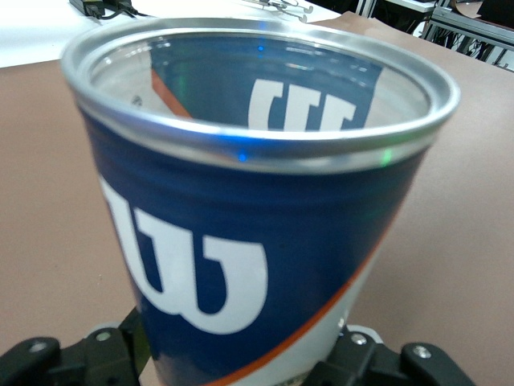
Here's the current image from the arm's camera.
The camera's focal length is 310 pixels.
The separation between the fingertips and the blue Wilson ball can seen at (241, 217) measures 4.2 in.
